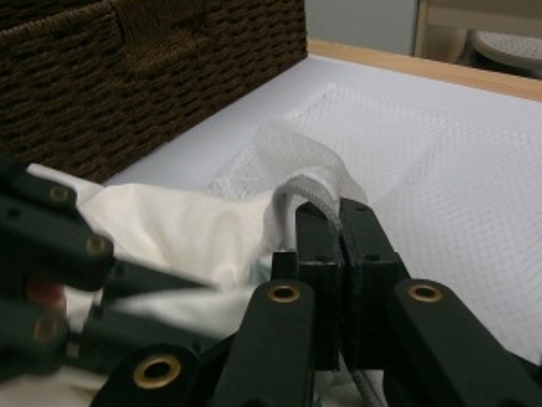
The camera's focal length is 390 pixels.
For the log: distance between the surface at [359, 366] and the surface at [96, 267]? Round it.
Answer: roughly 7 centimetres
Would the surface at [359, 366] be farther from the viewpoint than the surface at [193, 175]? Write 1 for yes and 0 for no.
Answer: 0
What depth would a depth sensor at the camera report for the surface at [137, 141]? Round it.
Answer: Its depth is about 33 centimetres.
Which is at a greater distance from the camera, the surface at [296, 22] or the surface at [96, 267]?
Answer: The surface at [296, 22] is further away.
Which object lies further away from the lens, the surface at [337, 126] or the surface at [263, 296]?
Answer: The surface at [337, 126] is more distant.
